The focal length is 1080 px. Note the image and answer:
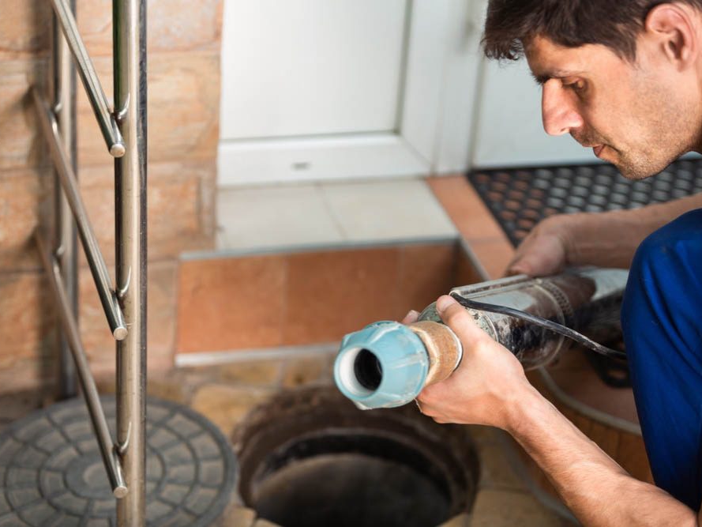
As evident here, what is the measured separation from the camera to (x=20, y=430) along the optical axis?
189cm

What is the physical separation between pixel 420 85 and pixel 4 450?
116 centimetres

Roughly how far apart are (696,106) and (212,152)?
0.97m

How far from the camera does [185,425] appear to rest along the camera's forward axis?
1.95 m

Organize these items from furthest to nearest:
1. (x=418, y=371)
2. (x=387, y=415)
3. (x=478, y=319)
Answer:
(x=387, y=415), (x=478, y=319), (x=418, y=371)

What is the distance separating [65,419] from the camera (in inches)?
75.8

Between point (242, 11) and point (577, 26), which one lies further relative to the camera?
point (242, 11)

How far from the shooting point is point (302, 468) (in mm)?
2172

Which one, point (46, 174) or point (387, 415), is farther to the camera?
point (387, 415)

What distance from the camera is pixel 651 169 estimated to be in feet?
4.10

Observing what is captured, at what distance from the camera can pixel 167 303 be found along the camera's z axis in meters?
2.07

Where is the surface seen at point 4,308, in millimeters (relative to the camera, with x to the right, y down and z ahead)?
(-624, 81, 1943)

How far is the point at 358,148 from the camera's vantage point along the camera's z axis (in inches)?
94.7

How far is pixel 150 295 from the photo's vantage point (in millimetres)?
2039

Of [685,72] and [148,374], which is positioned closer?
[685,72]

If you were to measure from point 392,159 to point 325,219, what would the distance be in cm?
27

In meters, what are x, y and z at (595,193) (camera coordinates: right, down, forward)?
(0.56, -0.16, 2.46)

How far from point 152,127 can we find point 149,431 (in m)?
0.54

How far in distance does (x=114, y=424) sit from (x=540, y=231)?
2.73 feet

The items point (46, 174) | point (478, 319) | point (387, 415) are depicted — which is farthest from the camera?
point (387, 415)

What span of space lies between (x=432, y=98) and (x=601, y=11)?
128cm

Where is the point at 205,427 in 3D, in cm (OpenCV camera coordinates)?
(-26, 30, 194)

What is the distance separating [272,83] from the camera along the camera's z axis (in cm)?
228
